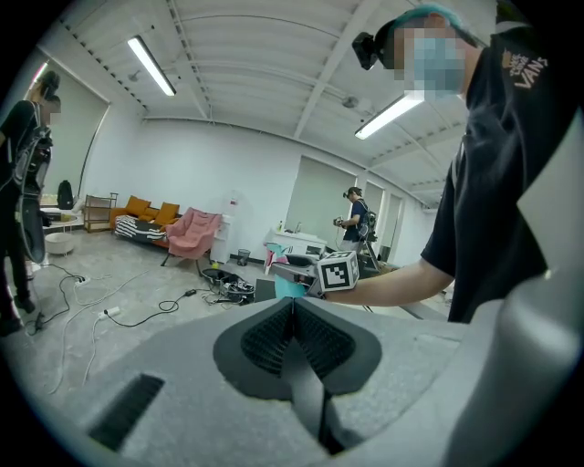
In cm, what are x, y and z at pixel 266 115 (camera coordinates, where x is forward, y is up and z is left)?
(222.8, 231.0, 51.5)

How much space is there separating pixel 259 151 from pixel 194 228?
2029 mm

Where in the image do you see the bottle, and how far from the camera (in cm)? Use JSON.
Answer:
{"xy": [289, 288], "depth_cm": 32.6}

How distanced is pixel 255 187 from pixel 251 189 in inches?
4.05

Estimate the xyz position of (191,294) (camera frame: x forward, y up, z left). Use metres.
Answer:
(1.263, -0.703, 1.141)

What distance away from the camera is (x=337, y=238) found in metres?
3.402

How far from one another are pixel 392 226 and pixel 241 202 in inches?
173.97

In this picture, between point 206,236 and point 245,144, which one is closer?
point 206,236

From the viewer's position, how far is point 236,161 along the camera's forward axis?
2618 millimetres

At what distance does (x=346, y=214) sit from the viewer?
11.228 feet

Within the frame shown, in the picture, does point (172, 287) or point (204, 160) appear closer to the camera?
point (172, 287)

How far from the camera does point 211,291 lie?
57.71 inches

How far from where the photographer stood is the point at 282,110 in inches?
80.41

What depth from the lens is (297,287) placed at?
32.5 centimetres

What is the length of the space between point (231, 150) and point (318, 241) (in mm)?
2649

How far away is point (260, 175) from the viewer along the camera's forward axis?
276.0cm

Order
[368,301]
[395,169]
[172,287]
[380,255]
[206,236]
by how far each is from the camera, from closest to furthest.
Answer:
[368,301], [172,287], [206,236], [395,169], [380,255]

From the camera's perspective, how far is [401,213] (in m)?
3.818
